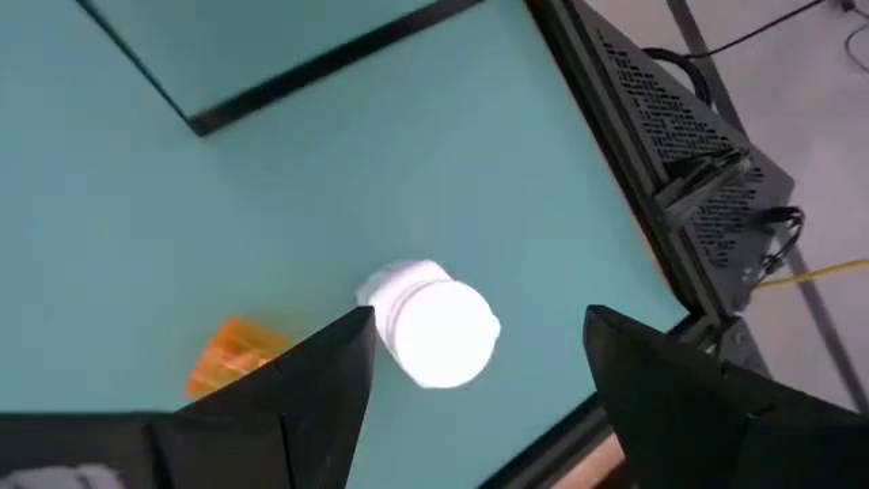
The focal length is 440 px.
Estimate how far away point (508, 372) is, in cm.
25.6
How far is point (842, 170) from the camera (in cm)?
155.6
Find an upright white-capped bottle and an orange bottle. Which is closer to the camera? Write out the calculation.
Upright white-capped bottle: at (437, 326), depth ≈ 15.8 cm
Orange bottle: at (232, 356), depth ≈ 18.9 cm
Compare the depths: 15.8 < 18.9
Closer to the camera: upright white-capped bottle
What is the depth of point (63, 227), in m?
0.195
